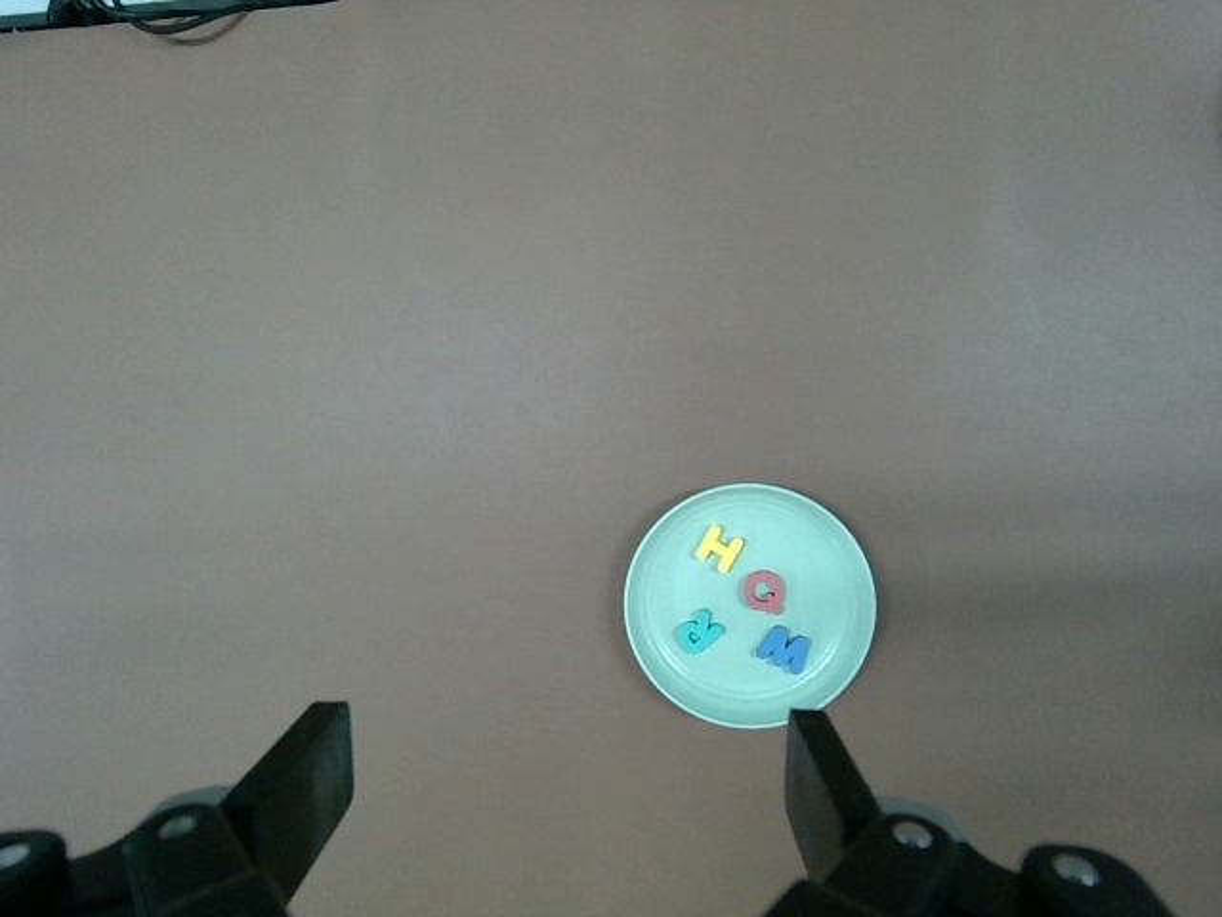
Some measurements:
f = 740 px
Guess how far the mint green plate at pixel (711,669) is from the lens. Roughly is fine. 62 cm
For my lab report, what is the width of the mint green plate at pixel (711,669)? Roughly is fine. 20 cm
